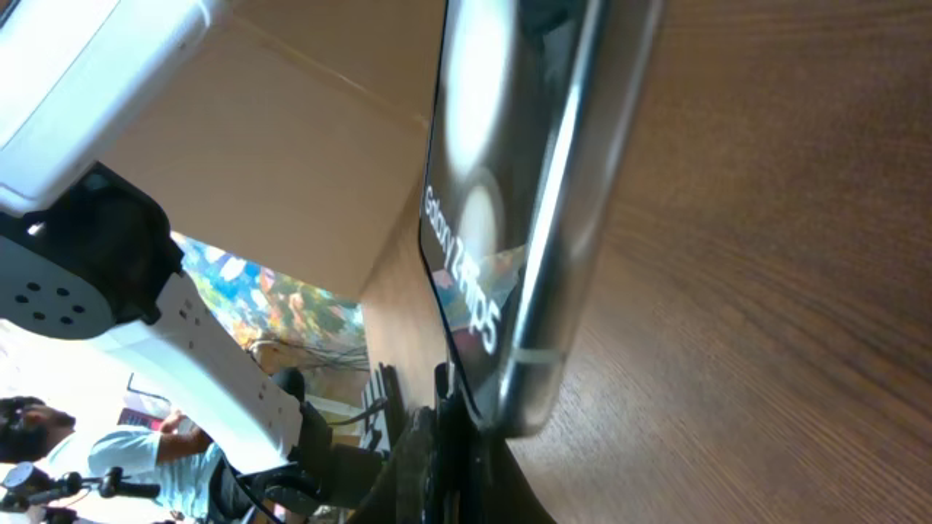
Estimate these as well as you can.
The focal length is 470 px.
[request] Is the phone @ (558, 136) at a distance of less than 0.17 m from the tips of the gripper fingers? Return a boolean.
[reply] true
